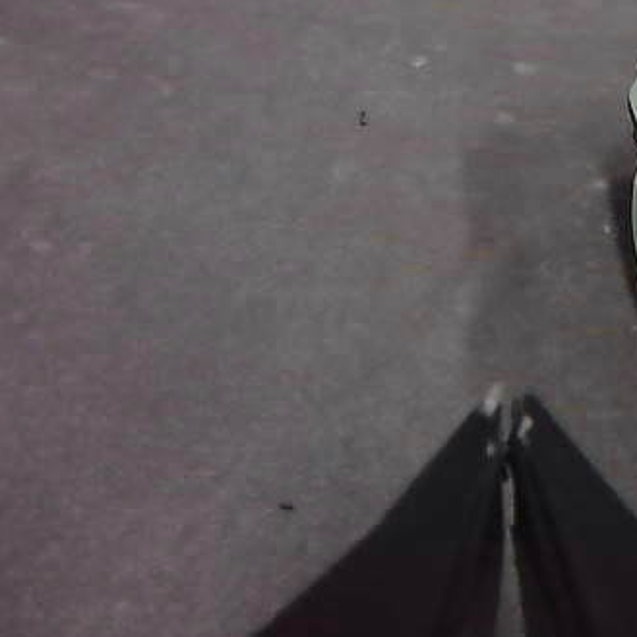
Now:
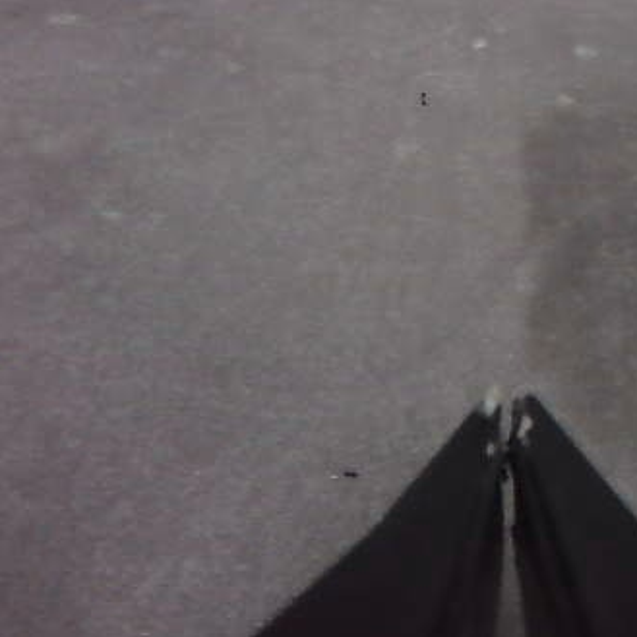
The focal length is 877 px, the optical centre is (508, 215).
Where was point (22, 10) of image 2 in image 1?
out of view
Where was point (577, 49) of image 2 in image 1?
[517, 66]
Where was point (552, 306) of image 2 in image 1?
[492, 328]
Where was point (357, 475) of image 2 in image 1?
[293, 507]
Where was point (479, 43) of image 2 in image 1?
[418, 61]
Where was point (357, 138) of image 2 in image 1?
[295, 160]
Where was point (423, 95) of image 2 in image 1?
[362, 115]
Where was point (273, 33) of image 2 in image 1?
[209, 54]
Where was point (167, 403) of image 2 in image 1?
[98, 440]
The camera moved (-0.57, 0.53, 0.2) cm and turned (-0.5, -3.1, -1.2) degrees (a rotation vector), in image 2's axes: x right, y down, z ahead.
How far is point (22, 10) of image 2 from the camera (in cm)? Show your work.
Same point in image 1: out of view, so can't triangulate
Estimated depth ~ 50.5 cm
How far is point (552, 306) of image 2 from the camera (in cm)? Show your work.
Same point in image 1: (492, 328)
Lens distortion: small
Without the rotation = (492, 328) rotated by (0.5, 3.1, 1.2) degrees = (537, 320)
Shift in x = 537 - 552 = -15 px
Pixels from centre = 537 - 508 = 29 px
Depth = (focal length * move right - pixels from centre * move ahead) / shift = (877 * (-0.57) - 29 * 0.2) / (-15) = (-499.89 - 5.8) / (-15) = -505.69 / (-15) = 33.7 cm
